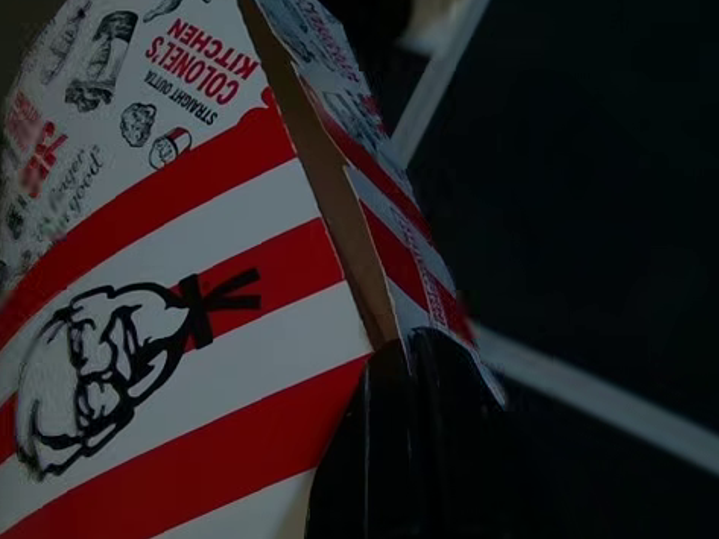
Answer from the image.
Seen from the camera, the red-and-white striped KFC carton at 160,349 lies at a depth of 12.6 cm.
The z-distance from the camera to the spot at 160,518 is 11.6 cm.
In camera coordinates, the spot at 318,87 has a depth of 15.0 cm.
Between the spot at 557,22 and the spot at 370,211, the one closer to the camera is the spot at 370,211.
Seen from the camera, the spot at 186,61 lies at a depth of 15.0 cm.
From the viewpoint of this photo, the spot at 82,360 is 13.7 cm away.
